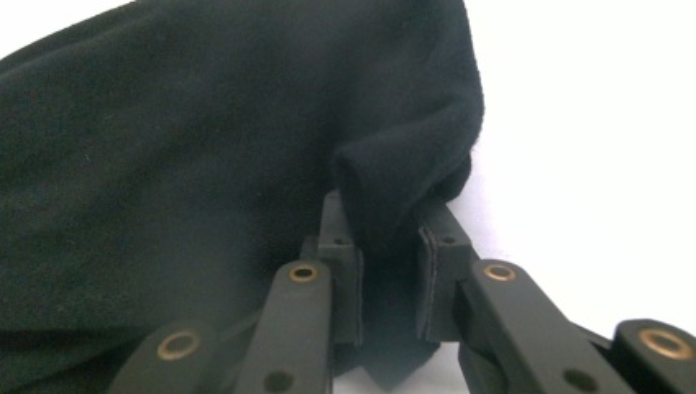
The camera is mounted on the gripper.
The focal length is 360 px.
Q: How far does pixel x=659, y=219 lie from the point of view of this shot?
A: 12.4 cm
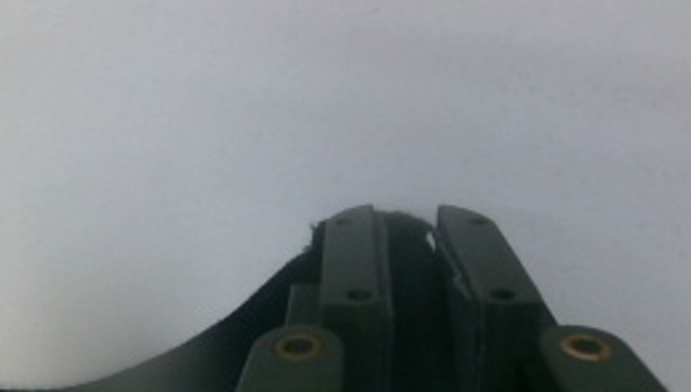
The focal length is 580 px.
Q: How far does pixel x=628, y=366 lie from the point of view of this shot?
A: 6.5 cm
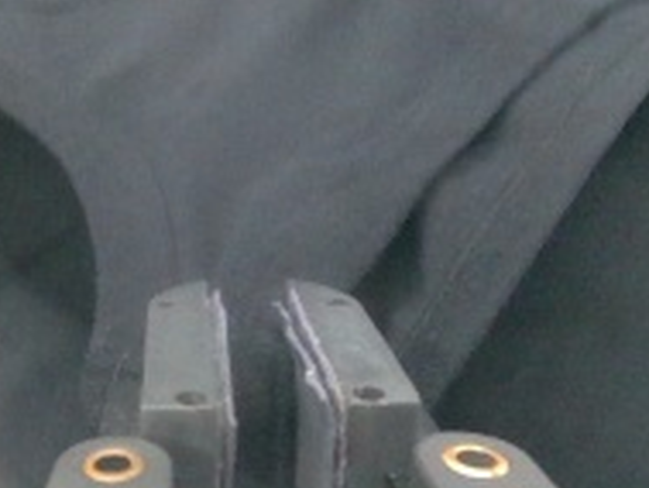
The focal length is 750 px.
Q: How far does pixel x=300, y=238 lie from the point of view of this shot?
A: 17.6 cm
